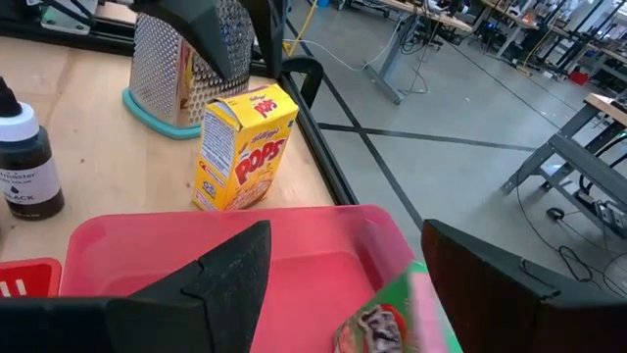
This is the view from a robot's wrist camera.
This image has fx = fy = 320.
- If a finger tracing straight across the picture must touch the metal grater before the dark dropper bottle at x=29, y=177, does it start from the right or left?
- Right.
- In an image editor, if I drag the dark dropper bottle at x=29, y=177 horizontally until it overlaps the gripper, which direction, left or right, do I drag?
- Right.
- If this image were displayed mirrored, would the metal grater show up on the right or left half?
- Right.
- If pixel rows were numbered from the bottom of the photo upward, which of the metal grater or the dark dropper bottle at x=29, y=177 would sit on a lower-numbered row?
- The dark dropper bottle.
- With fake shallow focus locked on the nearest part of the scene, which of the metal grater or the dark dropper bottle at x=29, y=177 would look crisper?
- The dark dropper bottle.
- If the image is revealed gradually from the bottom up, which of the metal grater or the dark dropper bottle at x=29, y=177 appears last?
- The metal grater.
